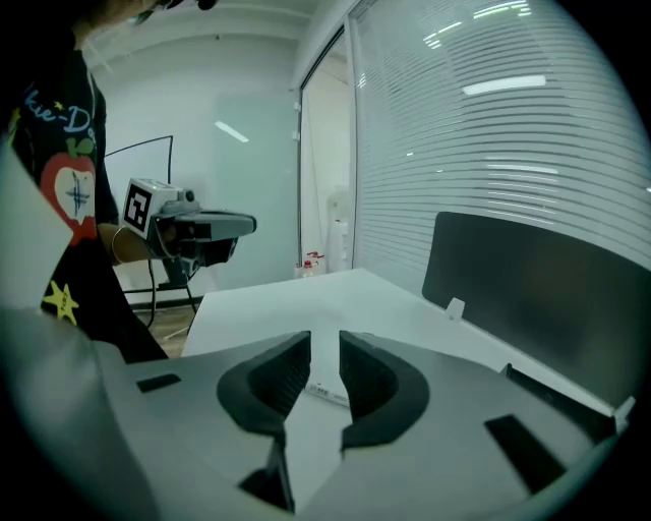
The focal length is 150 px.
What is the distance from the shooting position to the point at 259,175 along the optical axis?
1277 mm

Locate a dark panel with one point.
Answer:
(528,296)

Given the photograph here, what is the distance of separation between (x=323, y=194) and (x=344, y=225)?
1.495ft

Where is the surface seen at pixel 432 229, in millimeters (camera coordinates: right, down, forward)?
(300, -79, 370)

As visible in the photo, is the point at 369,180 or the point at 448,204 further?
the point at 369,180

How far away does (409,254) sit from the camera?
0.451 m

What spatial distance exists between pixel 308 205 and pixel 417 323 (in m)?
1.672

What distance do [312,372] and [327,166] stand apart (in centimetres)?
196.9

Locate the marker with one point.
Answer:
(323, 392)

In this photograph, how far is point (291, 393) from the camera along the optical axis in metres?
0.073

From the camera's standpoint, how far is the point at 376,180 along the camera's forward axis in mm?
529

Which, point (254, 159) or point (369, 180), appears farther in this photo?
point (254, 159)

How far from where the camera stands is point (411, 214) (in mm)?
426

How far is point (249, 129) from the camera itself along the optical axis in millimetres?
1108

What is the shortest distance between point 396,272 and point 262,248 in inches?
52.11

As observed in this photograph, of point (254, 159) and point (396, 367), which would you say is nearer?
point (396, 367)

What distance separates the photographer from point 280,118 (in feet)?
3.758

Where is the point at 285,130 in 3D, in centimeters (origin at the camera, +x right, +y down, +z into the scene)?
(-37.3, -121.9, 119.8)

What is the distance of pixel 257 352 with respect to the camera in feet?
0.212
